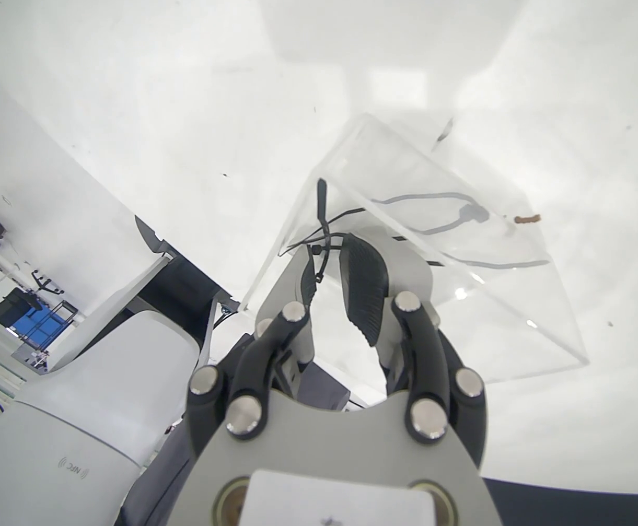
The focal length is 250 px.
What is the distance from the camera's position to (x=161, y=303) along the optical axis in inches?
28.33

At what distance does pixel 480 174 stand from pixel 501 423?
0.24 m

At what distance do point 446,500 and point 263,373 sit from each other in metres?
0.05

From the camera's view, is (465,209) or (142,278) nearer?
(465,209)

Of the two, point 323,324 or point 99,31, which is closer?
point 99,31

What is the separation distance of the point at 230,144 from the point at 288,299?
0.232 ft

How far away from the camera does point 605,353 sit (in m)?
0.11

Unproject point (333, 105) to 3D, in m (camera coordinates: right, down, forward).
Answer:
(0.006, -0.052, 0.079)

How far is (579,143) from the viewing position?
0.06 m

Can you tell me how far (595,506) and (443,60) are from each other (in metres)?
0.59

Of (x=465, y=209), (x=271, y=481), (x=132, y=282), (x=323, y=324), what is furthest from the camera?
(x=132, y=282)

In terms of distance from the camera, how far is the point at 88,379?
364 mm

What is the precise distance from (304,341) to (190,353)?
1.580 ft

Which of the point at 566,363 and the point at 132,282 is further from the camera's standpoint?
the point at 132,282

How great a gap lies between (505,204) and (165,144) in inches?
5.91

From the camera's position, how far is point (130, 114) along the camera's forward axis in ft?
0.38

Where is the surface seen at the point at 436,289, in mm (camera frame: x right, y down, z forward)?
(61, 14, 122)

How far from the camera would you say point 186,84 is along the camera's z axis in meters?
0.09

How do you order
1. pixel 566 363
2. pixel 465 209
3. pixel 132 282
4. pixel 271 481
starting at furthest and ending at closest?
pixel 132 282
pixel 566 363
pixel 465 209
pixel 271 481

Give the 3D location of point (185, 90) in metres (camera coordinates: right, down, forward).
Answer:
(-0.053, -0.068, 0.095)

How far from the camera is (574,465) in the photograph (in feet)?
0.77

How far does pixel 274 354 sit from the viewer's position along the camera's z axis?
0.08m

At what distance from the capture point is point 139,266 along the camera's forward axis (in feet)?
6.93
